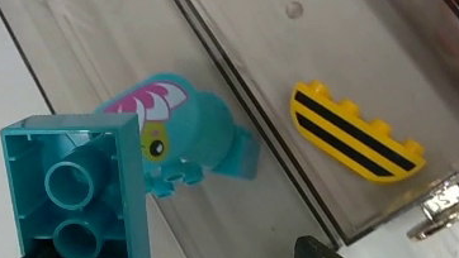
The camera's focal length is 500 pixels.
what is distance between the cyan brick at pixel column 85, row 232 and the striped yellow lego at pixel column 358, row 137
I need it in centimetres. 12.5 cm.
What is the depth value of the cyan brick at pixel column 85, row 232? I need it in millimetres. 137 mm.
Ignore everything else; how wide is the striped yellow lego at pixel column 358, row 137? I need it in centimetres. 2.0 cm.
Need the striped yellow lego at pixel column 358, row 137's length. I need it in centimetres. 6.0 cm.
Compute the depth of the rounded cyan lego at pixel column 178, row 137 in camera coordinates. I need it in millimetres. 201 mm.
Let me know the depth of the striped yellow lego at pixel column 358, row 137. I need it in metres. 0.208 m.
